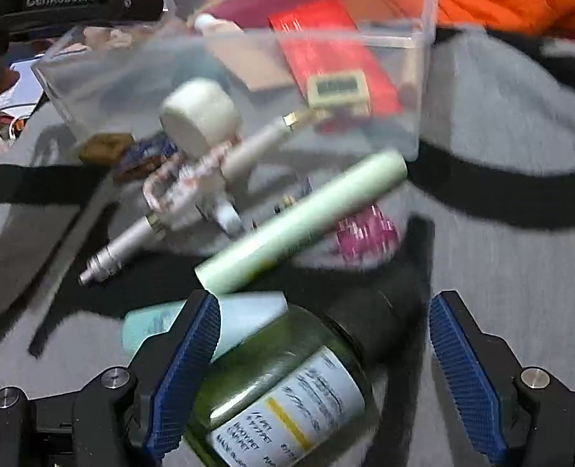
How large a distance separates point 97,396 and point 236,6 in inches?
13.00

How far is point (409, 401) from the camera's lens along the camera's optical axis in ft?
0.430

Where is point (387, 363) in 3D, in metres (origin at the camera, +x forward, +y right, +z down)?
(0.141, 0.037, 0.049)

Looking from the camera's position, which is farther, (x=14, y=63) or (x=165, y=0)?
(x=14, y=63)

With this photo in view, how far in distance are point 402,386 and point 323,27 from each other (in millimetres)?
231

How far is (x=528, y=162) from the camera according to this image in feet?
0.585

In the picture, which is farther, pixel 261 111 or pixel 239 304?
pixel 261 111

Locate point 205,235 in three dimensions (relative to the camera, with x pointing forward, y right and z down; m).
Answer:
(0.196, -0.041, 0.001)

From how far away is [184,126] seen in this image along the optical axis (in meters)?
0.185

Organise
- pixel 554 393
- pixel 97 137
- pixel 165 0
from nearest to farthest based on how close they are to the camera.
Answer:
pixel 554 393
pixel 97 137
pixel 165 0

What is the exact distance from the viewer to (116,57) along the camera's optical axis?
19.5 cm

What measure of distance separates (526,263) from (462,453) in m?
0.085

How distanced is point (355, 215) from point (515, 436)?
0.125 metres

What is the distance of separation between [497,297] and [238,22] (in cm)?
30.6

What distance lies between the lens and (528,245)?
0.153m

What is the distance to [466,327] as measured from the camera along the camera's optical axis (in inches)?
3.62

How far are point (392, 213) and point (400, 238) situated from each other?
0.014 m

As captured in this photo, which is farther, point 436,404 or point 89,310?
point 89,310

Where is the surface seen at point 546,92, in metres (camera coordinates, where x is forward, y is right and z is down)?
(0.189, 0.152, -0.081)

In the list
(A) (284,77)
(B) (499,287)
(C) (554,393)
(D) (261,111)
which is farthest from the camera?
(D) (261,111)

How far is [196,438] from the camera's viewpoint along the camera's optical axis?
9.8cm

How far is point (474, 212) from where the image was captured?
170mm

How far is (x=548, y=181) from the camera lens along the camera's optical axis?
0.552 feet
